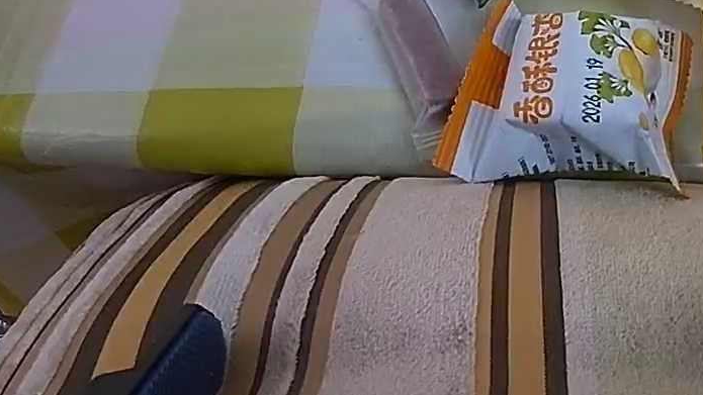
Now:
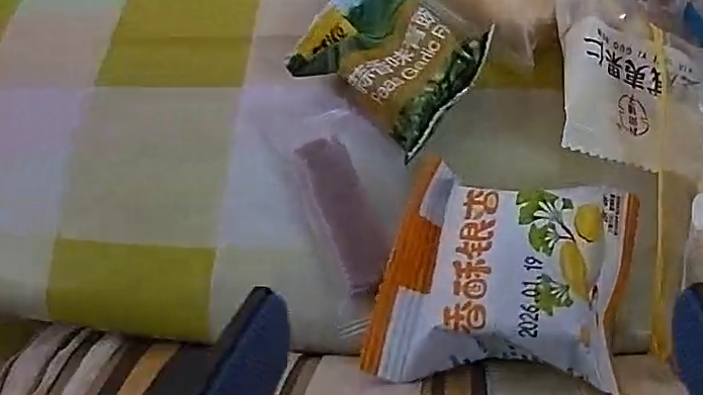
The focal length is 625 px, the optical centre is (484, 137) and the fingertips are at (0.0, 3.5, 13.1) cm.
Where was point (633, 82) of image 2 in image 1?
out of view
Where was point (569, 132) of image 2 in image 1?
out of view
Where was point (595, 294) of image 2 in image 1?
[653, 100]
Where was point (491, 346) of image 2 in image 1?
[557, 147]
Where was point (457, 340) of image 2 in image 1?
[527, 141]
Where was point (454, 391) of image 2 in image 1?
[523, 192]
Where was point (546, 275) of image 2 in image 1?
[607, 72]
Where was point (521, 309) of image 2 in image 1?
[584, 99]
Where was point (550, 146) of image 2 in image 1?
out of view
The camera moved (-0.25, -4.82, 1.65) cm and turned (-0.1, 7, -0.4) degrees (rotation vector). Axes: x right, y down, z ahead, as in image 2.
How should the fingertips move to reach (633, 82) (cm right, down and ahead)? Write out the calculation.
Match in image 1: out of view, so can't triangulate
Estimated depth ~ 17.4 cm
Right of the camera = (x - centre x) * depth / focal length = (633 - 484) * 17.4 / 625 = 4.1 cm
Down from the camera = (y - centre y) * depth / focal length = (82 - 137) * 17.4 / 625 = -1.5 cm
Offset = (right, down, depth) - fingertips = (4.1, -1.5, 17.4) - (0.0, 3.5, 13.1) = (4.1, -5.0, 4.3) cm
Would closing now pinch that exact spot? no
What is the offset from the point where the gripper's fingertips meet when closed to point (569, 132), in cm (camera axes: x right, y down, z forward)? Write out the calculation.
Match in image 1: out of view, so can't triangulate
Estimated depth ~ 16.3 cm
Right of the camera = (x - centre x) * depth / focal length = (569 - 484) * 16.3 / 625 = 2.2 cm
Down from the camera = (y - centre y) * depth / focal length = (132 - 137) * 16.3 / 625 = -0.1 cm
Offset = (right, down, depth) - fingertips = (2.2, -0.1, 16.3) - (0.0, 3.5, 13.1) = (2.2, -3.6, 3.2) cm
Would closing now pinch that exact spot? no
